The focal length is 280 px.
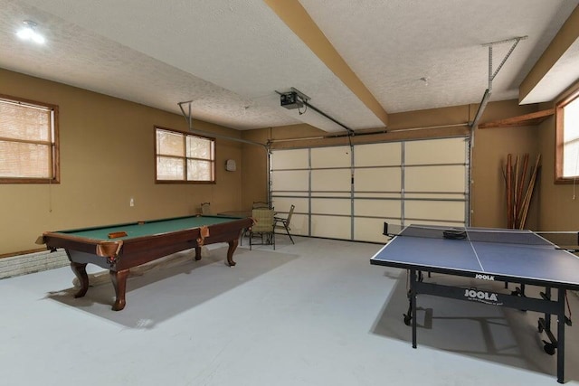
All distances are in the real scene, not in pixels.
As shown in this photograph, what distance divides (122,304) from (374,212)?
211 inches

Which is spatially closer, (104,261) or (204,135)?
(104,261)

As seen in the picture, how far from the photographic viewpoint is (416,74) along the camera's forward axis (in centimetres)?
421

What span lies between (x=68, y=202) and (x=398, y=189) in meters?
6.46

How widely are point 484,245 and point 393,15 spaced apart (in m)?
2.46

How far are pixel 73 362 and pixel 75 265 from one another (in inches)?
62.3

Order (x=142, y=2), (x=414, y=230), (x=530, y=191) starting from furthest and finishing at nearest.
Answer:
(x=530, y=191) > (x=414, y=230) > (x=142, y=2)

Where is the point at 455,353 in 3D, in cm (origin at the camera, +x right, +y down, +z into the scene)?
(132, 128, 225)

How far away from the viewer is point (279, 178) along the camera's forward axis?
8062 mm

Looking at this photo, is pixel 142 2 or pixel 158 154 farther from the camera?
pixel 158 154

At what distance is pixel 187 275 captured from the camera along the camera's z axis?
4227 mm

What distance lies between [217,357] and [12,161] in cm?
440

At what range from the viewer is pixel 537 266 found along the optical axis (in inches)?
82.0

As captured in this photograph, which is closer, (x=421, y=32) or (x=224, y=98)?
(x=421, y=32)

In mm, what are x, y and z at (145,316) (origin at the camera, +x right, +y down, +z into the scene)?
(-1476, 1268, 2889)

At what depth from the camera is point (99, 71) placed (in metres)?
4.15

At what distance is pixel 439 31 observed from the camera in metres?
3.00

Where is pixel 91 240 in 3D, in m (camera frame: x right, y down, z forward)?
(-2.00, 0.48, 2.86)

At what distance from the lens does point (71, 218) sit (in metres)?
4.80

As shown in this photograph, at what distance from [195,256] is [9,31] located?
378 centimetres

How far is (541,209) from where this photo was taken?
16.4 feet

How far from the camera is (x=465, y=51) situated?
11.4 ft

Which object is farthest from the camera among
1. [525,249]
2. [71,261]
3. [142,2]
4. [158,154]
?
[158,154]
